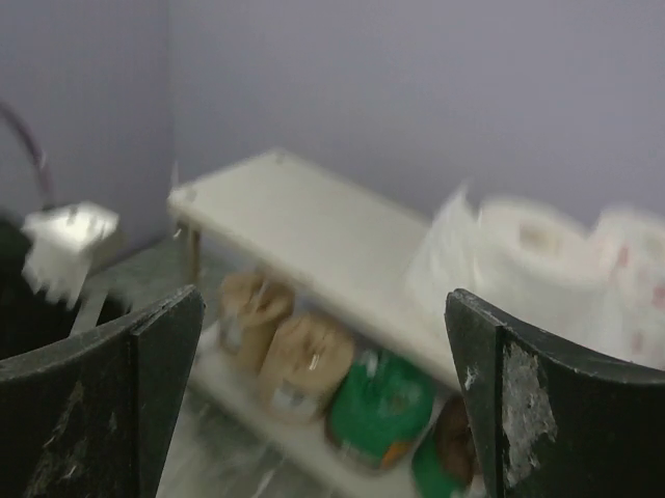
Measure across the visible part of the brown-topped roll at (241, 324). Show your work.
Physical size ≈ 12.2 cm
Edges: (226, 352), (267, 278)
Apparent size = √((267 - 226)² + (352 - 278)²) = 85 px
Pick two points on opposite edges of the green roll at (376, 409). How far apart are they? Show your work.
Physical size ≈ 10.6 cm
Edges: (340, 390), (420, 434)
Apparent size = √((420 - 340)² + (434 - 390)²) = 91 px
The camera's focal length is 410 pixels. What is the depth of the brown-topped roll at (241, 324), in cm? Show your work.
Depth = focal length · physical size / apparent size = 410 · 12.2 / 85 = 58.8 cm
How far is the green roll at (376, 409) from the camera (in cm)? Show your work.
Depth = focal length · physical size / apparent size = 410 · 10.6 / 91 = 47.8 cm
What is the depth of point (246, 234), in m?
0.41
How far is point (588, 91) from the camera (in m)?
0.44
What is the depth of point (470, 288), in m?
0.33
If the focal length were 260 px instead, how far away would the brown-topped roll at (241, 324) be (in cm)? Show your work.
Depth = focal length · physical size / apparent size = 260 · 12.2 / 85 = 37.3 cm
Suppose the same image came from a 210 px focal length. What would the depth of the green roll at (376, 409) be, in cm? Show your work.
Depth = focal length · physical size / apparent size = 210 · 10.6 / 91 = 24.5 cm
